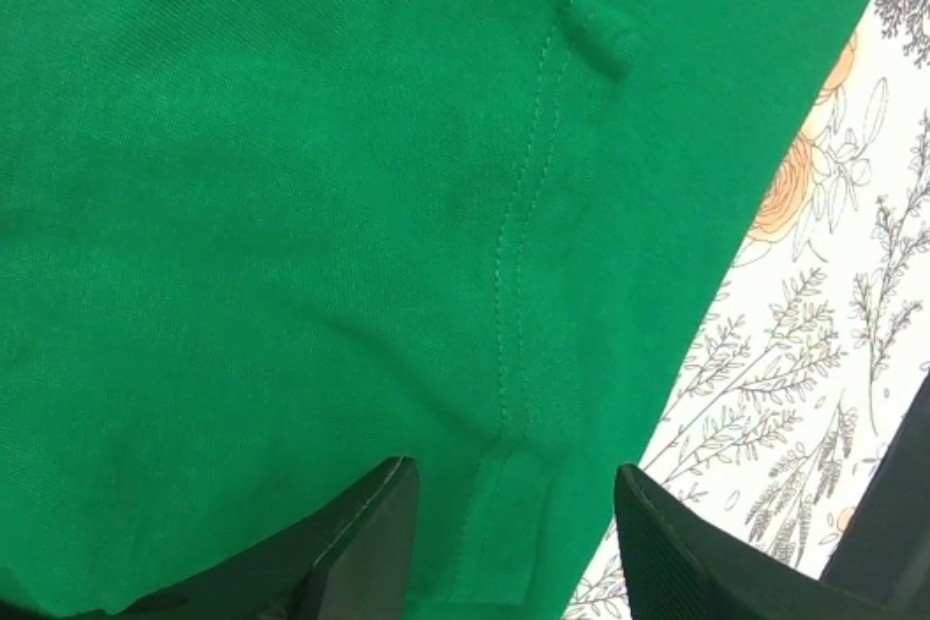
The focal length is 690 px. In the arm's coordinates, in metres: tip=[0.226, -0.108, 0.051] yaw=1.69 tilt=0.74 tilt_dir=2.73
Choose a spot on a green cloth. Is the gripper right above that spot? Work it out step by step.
Green cloth: pixel (312, 221)
Where the gripper would land: (463, 437)
Offset right in the picture ~ -0.035 m
Offset up in the picture ~ 0.054 m
Picture right, in the arm's axes = (cos(yaw), sin(yaw)) = (cos(1.69), sin(1.69)) = (-0.119, 0.993)
Picture up, in the arm's axes = (-sin(yaw), cos(yaw)) = (-0.993, -0.119)
Move = offset right * picture right + offset up * picture up = -0.035 * (-0.119, 0.993) + 0.054 * (-0.993, -0.119) = (-0.049, -0.041) m
New position = tip + move = (0.226, -0.108) + (-0.049, -0.041) = (0.177, -0.149) m
Distance to move = sqrt((-0.049)**2 + (-0.041)**2) = 0.064 m
Lined up (within 0.02 m)? 0.064 >= 0.02, so no
